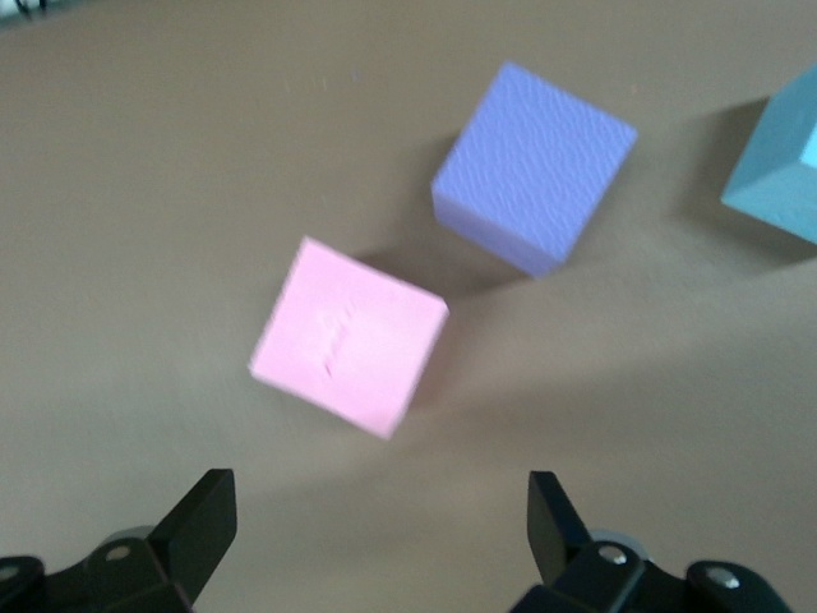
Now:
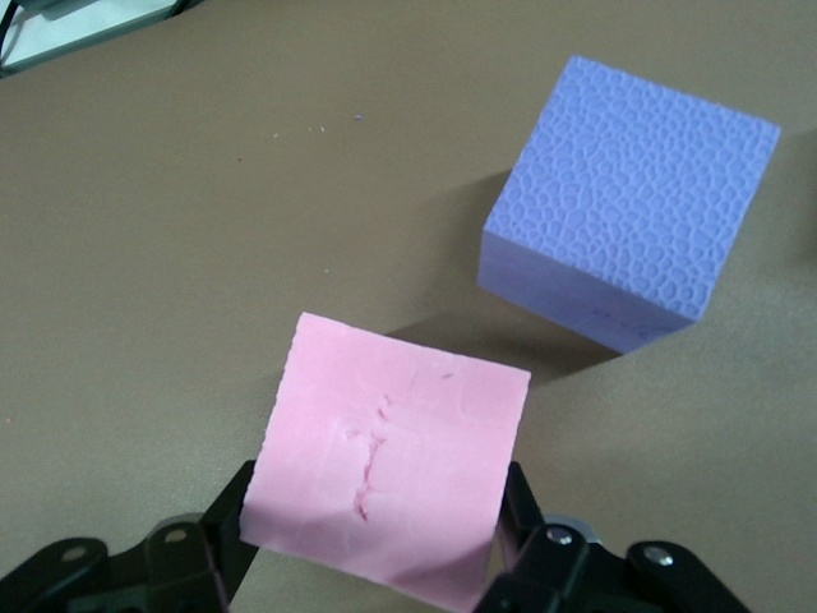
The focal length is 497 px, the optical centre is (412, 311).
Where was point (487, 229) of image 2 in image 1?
[433, 186]
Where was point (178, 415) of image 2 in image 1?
[212, 301]
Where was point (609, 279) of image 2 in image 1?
[510, 230]
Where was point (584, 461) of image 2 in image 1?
[498, 349]
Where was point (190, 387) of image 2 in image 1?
[221, 281]
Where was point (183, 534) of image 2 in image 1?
on the gripper
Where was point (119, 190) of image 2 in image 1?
[159, 121]
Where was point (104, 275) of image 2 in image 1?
[150, 191]
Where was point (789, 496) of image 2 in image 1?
[629, 379]
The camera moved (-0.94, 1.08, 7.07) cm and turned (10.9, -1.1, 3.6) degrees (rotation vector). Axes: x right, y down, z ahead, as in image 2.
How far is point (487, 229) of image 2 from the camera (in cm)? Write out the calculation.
In image 1: (433, 186)
Lens distortion: small
Corrected for the turn = (433, 186) rotated by (-10.9, 1.1, -3.6) degrees = (437, 282)
Parallax in y = 282 - 229 = 53 px
Pixels from centre = 282 - 311 = -29 px
Depth = (focal length * move down - pixels from centre * move ahead) / parallax = (497 * 1.08 - (-29) * 7.07) / 53 = (536.76 - (-205.03)) / 53 = 741.79 / 53 = 14.0 cm
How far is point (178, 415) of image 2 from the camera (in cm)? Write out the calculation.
In image 1: (212, 301)
Lens distortion: small
Corrected for the turn = (212, 301) rotated by (-10.9, 1.1, -3.6) degrees = (223, 409)
Parallax in x = 223 - 178 = 45 px
Pixels from centre = 223 - 412 = -189 px
Depth = (focal length * move right - pixels from centre * move ahead) / parallax = (497 * (-0.94) - (-189) * 7.07) / 45 = (-467.18 - (-1336.23)) / 45 = 869.05 / 45 = 19.3 cm
